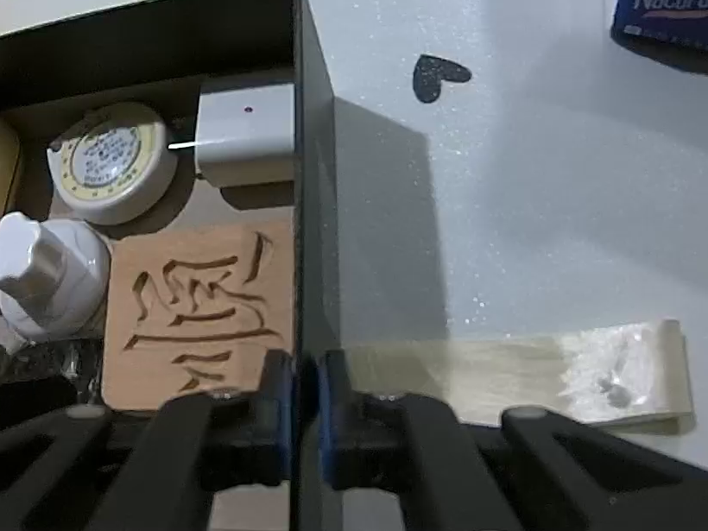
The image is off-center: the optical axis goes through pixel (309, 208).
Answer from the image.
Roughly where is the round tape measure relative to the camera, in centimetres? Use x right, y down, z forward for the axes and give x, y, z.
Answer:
(-8.0, -1.8, 25.0)
